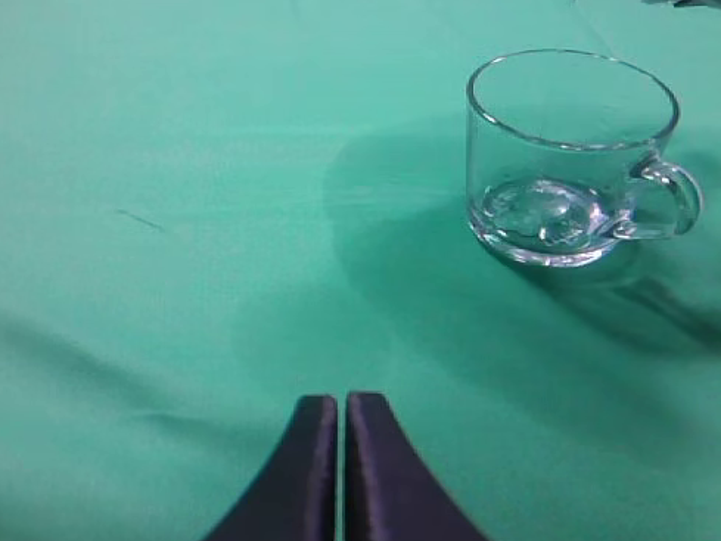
(1) I need to know which of the point at (221, 429) and the point at (46, 148) is farther from the camera.
Solution: point at (46, 148)
(2) In this picture, how far from the camera is the point at (357, 24) in millimeters?
Solution: 540
(3) The point at (662, 364) is how far from the camera in millimeters?
Solution: 296
(4) Find the depth of the point at (612, 117). (in millimeters)
Solution: 344
(5) I need the actual distance from the point at (221, 429) to the point at (46, 148), not the on-screen one. (in millimeters)
Solution: 232
(6) How far apart, point to point, are the point at (357, 24) and the point at (662, 364) in millimeters?
Solution: 352
